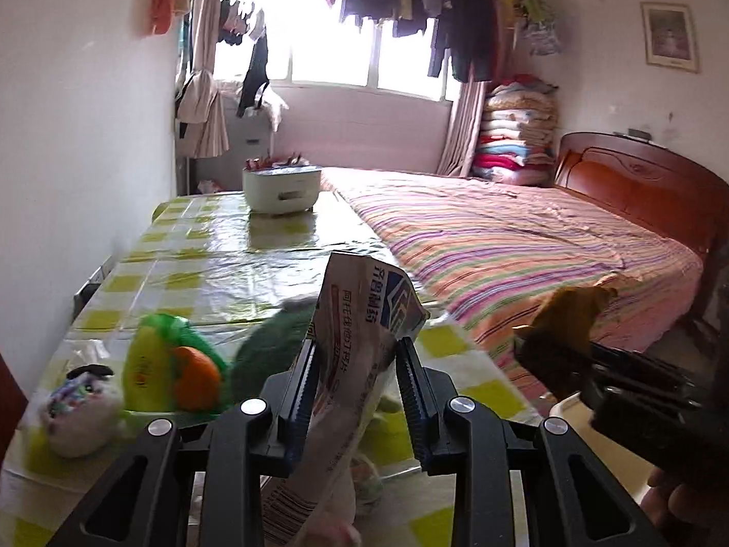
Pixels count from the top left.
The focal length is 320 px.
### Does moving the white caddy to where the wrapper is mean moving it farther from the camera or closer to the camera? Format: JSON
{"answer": "closer"}

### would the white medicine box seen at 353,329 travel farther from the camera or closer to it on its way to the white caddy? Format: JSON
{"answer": "farther"}

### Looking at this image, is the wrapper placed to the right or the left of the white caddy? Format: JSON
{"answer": "right"}

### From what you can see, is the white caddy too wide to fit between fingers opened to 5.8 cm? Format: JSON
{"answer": true}

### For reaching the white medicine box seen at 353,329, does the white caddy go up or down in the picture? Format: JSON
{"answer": "down"}

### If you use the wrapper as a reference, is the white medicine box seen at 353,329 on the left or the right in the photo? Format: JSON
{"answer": "left"}

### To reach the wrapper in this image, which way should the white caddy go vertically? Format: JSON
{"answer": "down"}

